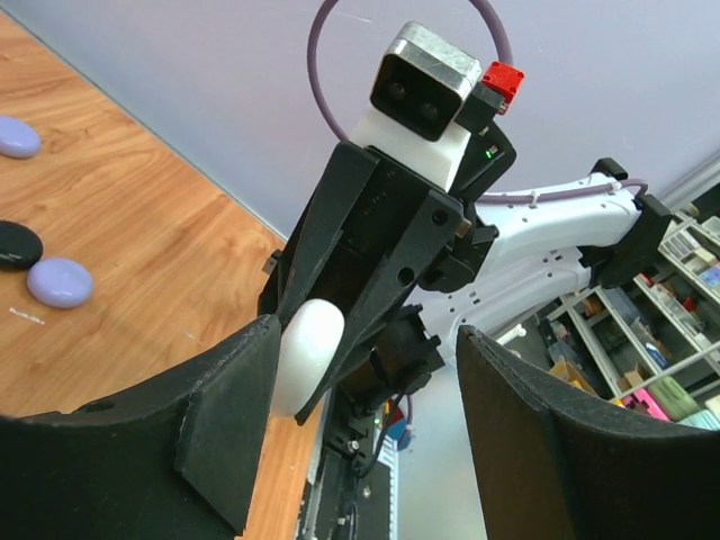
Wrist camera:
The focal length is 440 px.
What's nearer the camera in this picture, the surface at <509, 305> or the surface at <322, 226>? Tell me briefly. The surface at <322, 226> is closest.
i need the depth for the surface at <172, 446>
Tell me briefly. Its depth is about 7.0 centimeters.
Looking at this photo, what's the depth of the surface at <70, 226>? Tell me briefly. Approximately 44.4 centimeters.
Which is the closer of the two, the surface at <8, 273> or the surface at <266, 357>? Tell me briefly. the surface at <266, 357>
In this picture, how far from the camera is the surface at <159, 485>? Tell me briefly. Somewhere near 6.6 centimeters.
